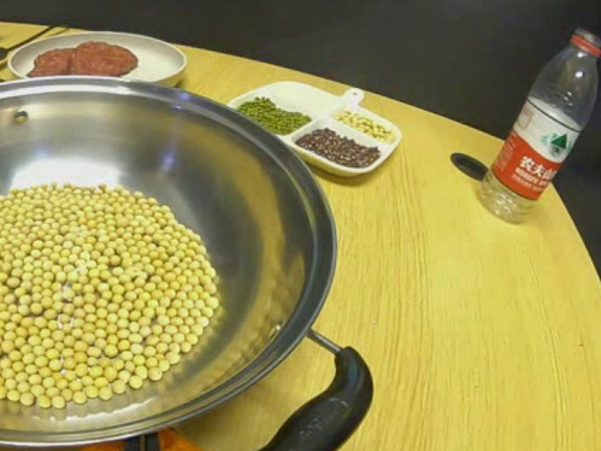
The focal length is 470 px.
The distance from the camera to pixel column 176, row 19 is 607 millimetres.
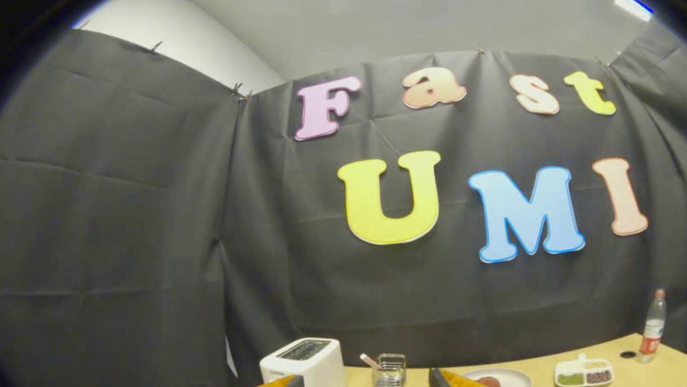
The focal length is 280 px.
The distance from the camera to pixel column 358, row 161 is 988 millimetres.
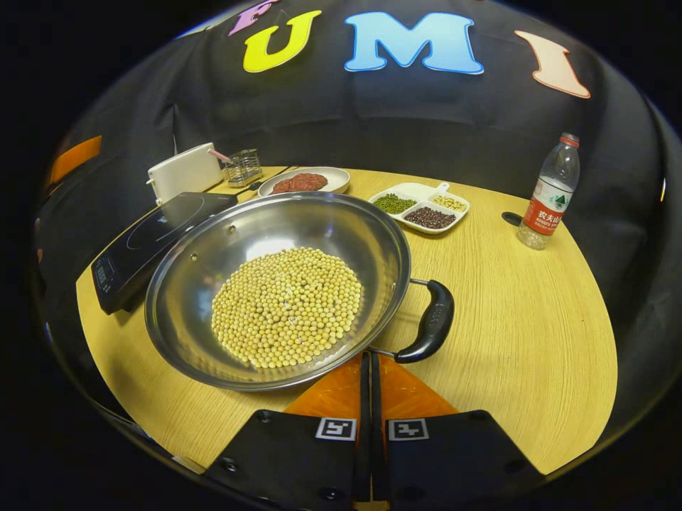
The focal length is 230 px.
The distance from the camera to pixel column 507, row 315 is 194 millimetres.
